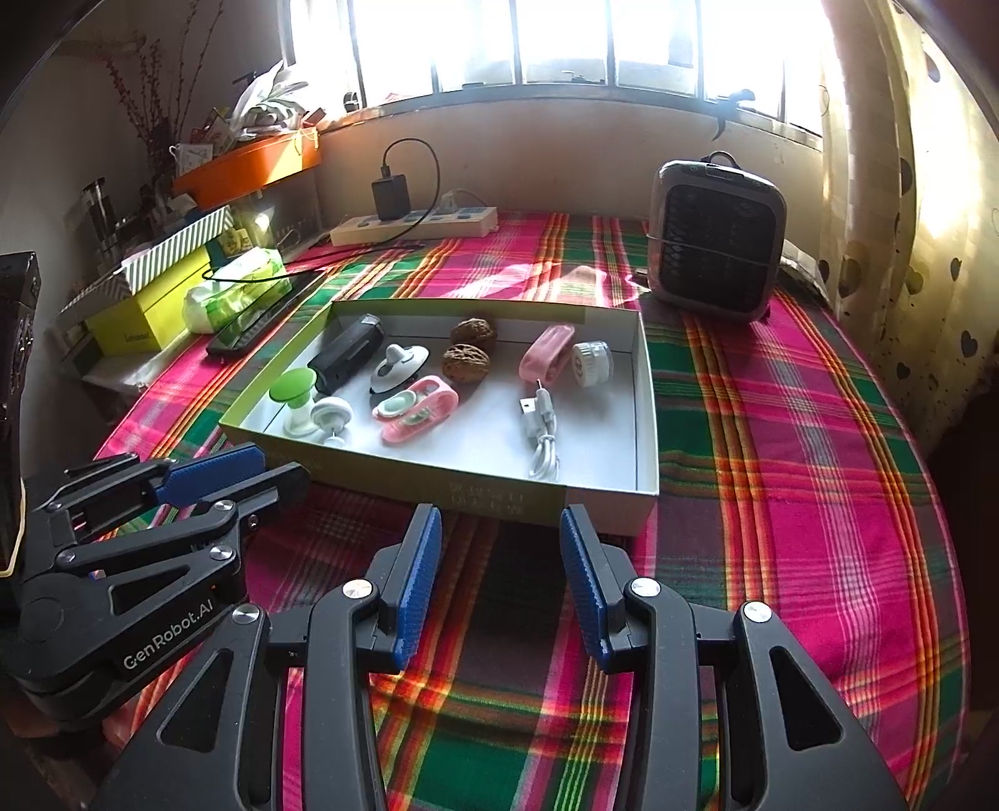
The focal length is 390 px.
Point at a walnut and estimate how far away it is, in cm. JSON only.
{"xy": [466, 364], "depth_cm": 22.9}
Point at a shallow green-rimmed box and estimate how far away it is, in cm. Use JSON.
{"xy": [619, 511], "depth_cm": 14.9}
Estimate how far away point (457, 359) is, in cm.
23.0
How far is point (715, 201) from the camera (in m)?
0.226
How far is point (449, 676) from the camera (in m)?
0.127
